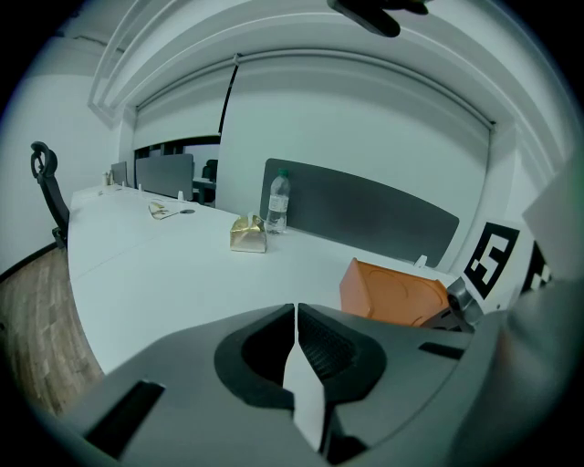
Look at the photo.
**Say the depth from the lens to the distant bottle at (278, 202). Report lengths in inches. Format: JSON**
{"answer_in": 16.7}

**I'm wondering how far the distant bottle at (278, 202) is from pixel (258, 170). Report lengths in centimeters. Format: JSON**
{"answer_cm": 44.9}

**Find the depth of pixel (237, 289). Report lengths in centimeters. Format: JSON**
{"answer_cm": 23.7}

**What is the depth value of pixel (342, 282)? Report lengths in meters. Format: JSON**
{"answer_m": 0.284}

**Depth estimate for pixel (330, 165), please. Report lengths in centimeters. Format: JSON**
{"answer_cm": 64.5}

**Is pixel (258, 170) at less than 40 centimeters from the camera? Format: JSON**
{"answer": false}

